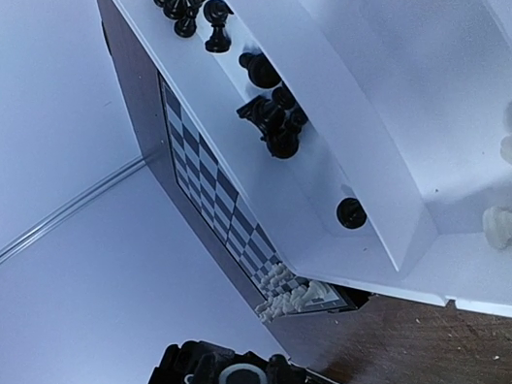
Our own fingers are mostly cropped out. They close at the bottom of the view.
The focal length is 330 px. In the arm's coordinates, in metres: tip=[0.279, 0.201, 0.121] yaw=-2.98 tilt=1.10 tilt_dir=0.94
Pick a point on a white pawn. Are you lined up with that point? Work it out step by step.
White pawn: pixel (500, 223)
Where the gripper would land if lowered straight down: (443, 193)
Gap right in the picture ~ 0.023 m
Gap up in the picture ~ 0.022 m, ignoring height (the point only appears below the landing spot because of the viewpoint)
Picture right, in the arm's axes = (cos(yaw), sin(yaw)) = (cos(-2.98), sin(-2.98)) = (-0.987, -0.161)
Picture up, in the arm's axes = (-sin(yaw), cos(yaw)) = (0.161, -0.987)
Move = gap right * picture right + gap up * picture up = 0.023 * (-0.987, -0.161) + 0.022 * (0.161, -0.987) = (-0.019, -0.025) m
New position = tip + move = (0.279, 0.201) + (-0.019, -0.025) = (0.260, 0.176) m
Distance to move = sqrt((-0.019)**2 + (-0.025)**2) = 0.031 m
Lined up (within 0.02 m)? 0.031 >= 0.02, so no
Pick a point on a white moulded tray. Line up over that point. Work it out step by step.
White moulded tray: pixel (398, 56)
Where the gripper would land if lowered straight down: (443, 193)
Gap right in the picture ~ -0.046 m
Gap up in the picture ~ 0.038 m
Picture right, in the arm's axes = (cos(yaw), sin(yaw)) = (cos(-2.98), sin(-2.98)) = (-0.987, -0.161)
Picture up, in the arm's axes = (-sin(yaw), cos(yaw)) = (0.161, -0.987)
Move = gap right * picture right + gap up * picture up = -0.046 * (-0.987, -0.161) + 0.038 * (0.161, -0.987) = (0.052, -0.030) m
New position = tip + move = (0.279, 0.201) + (0.052, -0.030) = (0.331, 0.171) m
Distance to move = sqrt(0.052**2 + (-0.030)**2) = 0.060 m
Lined up before moving (within 0.02 m)? 0.060 >= 0.02, so no
